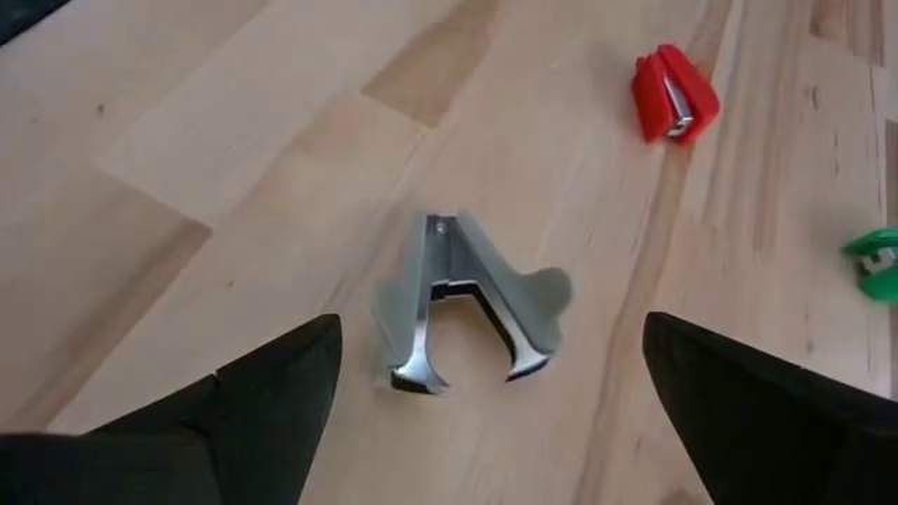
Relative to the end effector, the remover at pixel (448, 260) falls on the left.
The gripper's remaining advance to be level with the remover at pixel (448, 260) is 27 mm.
